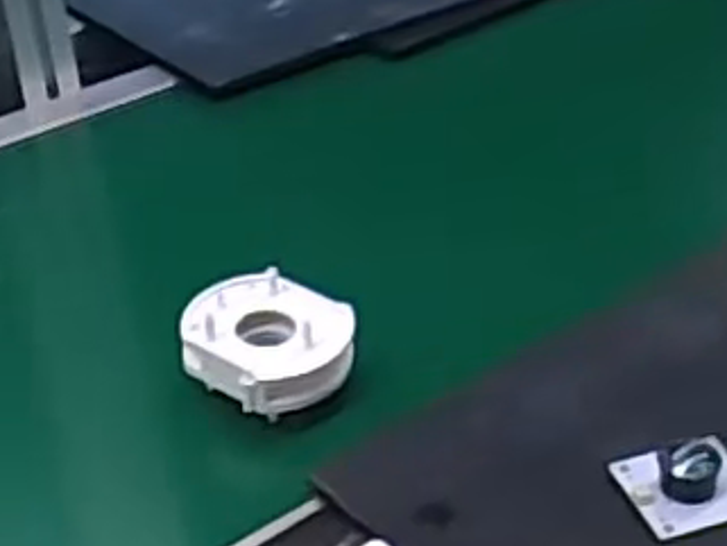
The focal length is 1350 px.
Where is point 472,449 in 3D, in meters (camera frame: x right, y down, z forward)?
(0.042, 0.068, 0.523)

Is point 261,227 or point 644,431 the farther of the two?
point 261,227

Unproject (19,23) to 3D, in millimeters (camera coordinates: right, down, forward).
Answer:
(-220, -159, 863)

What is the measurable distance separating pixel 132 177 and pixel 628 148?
32.7cm

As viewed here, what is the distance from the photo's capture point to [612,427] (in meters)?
0.528

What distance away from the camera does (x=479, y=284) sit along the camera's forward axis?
0.881 meters

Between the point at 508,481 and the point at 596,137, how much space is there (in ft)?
1.369

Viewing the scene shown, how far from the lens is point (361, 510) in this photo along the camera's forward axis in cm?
50.7

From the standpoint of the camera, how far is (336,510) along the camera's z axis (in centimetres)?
50.8

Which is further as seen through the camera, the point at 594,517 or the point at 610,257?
the point at 610,257

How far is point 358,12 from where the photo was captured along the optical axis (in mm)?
922

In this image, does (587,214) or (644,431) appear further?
(587,214)

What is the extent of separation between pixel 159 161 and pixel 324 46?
13.4cm

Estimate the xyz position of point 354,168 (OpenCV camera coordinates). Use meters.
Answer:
(-0.006, -0.069, 0.895)

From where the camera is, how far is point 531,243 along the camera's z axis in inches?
34.22

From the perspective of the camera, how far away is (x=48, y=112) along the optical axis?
0.878 m

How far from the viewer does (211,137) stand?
891mm

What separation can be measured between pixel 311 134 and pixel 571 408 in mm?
400

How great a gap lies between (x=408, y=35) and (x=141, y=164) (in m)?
0.200

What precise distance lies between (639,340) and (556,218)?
0.914 feet

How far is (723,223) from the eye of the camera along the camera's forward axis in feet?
2.681
